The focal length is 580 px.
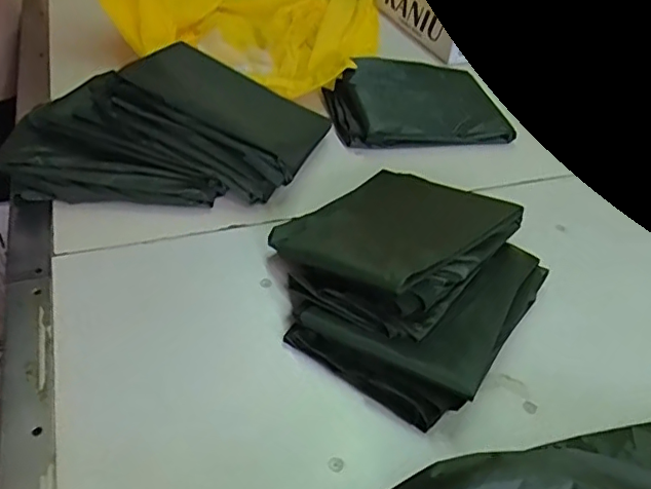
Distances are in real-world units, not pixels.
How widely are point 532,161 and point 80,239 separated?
0.741 metres

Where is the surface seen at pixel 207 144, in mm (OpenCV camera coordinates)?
(-168, -143, 821)

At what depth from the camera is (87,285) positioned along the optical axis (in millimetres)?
706

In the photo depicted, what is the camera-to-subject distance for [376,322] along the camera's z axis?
61.2 cm

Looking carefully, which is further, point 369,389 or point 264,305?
point 264,305

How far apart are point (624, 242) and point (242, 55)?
2.735ft

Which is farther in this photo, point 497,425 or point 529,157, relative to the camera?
point 529,157

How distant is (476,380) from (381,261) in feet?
0.523

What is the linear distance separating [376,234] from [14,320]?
1.421ft

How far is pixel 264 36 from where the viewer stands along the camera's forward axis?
4.245ft

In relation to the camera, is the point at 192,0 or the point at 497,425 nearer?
the point at 497,425

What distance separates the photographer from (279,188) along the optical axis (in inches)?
33.36

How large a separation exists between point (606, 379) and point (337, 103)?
2.149 ft

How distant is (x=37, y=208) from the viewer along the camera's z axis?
808 mm

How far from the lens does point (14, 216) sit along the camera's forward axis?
2.689 ft

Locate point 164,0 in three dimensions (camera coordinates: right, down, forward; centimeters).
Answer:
(-35.1, -53.2, 125.7)

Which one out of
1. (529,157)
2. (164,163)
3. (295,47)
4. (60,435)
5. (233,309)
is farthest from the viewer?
(295,47)

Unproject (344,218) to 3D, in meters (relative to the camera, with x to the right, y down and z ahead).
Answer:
(0.024, -0.034, 0.740)

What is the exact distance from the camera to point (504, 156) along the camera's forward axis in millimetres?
1010

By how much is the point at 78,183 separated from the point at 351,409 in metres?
0.478

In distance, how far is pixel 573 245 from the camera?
83.2cm

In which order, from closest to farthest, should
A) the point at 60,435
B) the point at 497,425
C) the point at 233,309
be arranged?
the point at 60,435
the point at 497,425
the point at 233,309

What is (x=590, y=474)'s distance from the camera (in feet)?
1.551
